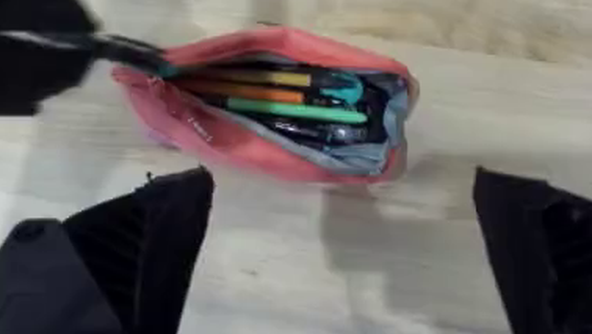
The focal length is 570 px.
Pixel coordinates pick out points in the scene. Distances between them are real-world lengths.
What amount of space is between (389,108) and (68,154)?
0.938 ft

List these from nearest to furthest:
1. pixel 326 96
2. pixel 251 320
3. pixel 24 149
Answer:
pixel 326 96
pixel 251 320
pixel 24 149

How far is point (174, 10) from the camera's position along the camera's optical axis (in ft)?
1.663

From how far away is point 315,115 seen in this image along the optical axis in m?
0.448

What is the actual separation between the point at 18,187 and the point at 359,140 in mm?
306

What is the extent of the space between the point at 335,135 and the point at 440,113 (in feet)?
0.299

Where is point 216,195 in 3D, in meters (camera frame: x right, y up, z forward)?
(-0.066, -0.024, 0.495)

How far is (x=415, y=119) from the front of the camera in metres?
0.469

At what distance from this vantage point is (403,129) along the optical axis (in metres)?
0.462

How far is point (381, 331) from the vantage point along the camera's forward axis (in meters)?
0.468

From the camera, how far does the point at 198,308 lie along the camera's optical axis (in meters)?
0.494

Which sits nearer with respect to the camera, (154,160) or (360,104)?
(360,104)

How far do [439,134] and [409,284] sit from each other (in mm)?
126

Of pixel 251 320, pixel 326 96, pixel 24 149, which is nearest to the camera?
pixel 326 96

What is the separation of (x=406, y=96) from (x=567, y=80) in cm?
13.8

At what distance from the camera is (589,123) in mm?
445

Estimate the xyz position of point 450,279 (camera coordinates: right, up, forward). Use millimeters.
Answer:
(125, -91, 460)

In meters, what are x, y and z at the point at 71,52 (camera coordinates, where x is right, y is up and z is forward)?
(-0.122, 0.063, 0.322)

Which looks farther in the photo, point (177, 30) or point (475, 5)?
point (177, 30)

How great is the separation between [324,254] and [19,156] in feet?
0.931

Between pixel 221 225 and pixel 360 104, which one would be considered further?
pixel 221 225

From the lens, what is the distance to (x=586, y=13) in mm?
449

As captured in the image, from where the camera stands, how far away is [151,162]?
506mm
